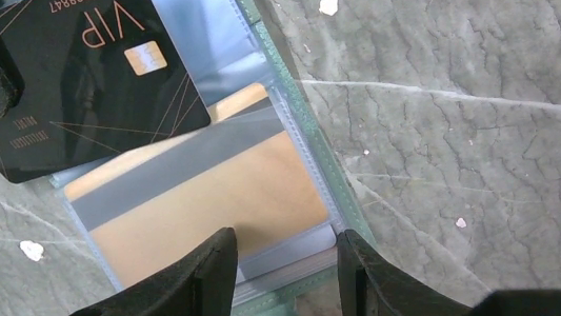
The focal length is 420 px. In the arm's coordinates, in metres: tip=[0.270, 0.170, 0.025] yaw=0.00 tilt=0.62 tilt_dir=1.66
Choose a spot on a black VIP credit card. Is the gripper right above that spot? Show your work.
Black VIP credit card: at (106, 85)
Where the gripper would land: (294, 231)
Error right in the picture ≈ -0.061 m
Error up in the picture ≈ 0.051 m
Picture right, in the arm's axes = (cos(yaw), sin(yaw)) = (cos(0.00), sin(0.00)) = (1.000, 0.000)
Picture up, in the arm's axes = (-sin(yaw), cos(yaw)) = (0.000, 1.000)
Move = error right × picture right + error up × picture up = -0.061 × (1.000, 0.000) + 0.051 × (0.000, 1.000) = (-0.061, 0.051) m
Target = tip + move = (0.270, 0.170) + (-0.061, 0.051) = (0.209, 0.221) m
Distance to move = √((-0.061)² + 0.051²) = 0.080 m
Lined up (within 0.02 m)? 0.080 ≥ 0.02, so no
